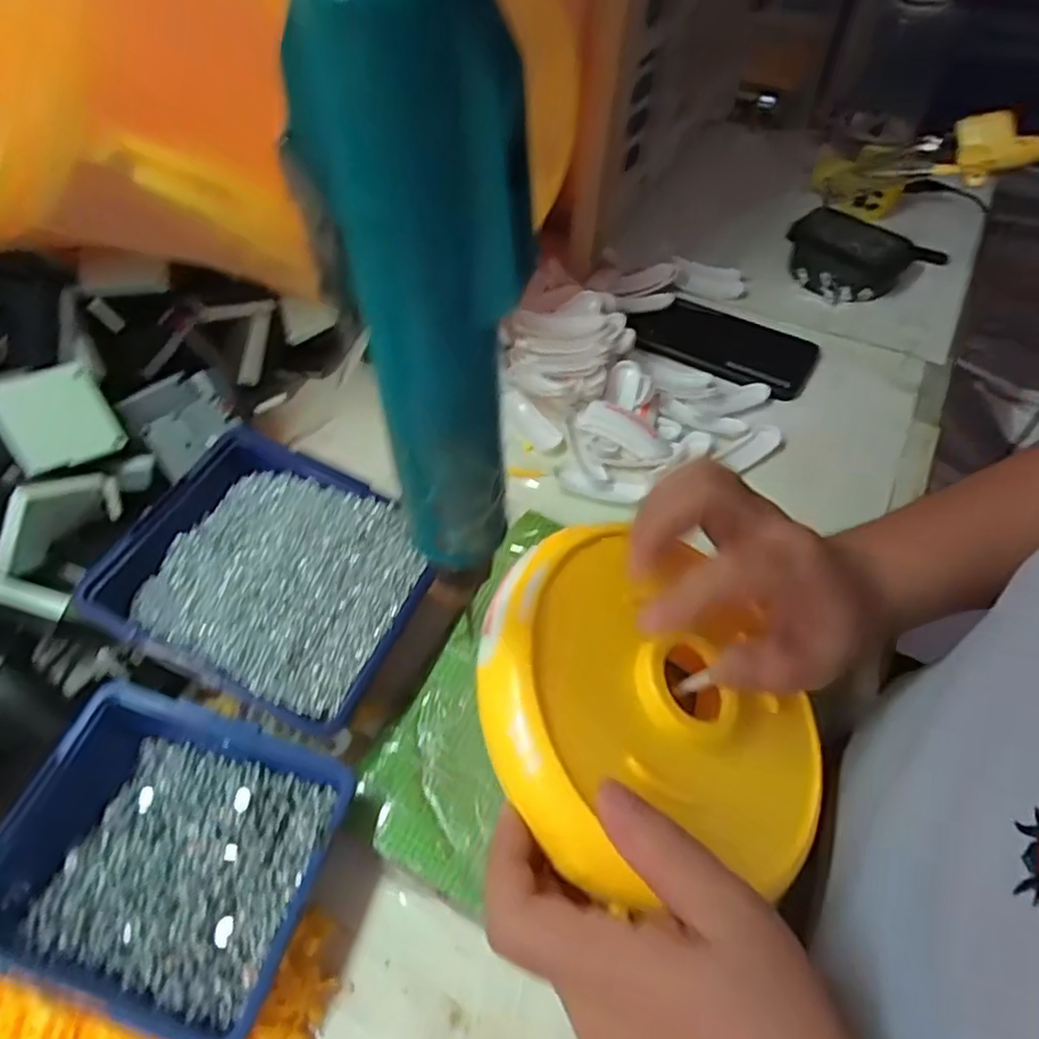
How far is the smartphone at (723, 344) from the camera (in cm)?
57.3
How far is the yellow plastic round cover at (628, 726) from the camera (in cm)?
30.7
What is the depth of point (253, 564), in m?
0.373
